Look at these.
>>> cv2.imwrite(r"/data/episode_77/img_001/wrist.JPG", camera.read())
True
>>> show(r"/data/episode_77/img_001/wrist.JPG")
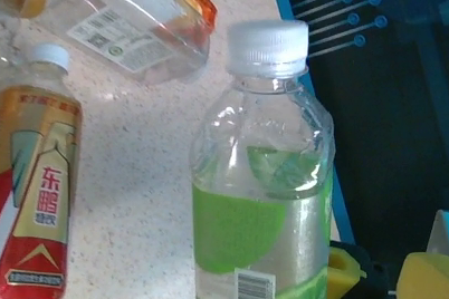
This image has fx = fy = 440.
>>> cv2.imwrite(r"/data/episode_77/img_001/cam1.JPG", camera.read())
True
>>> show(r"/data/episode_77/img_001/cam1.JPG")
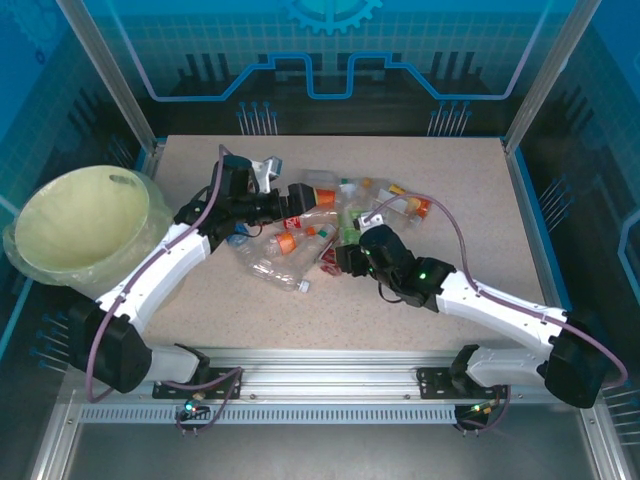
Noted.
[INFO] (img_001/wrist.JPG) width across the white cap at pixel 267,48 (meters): 0.02
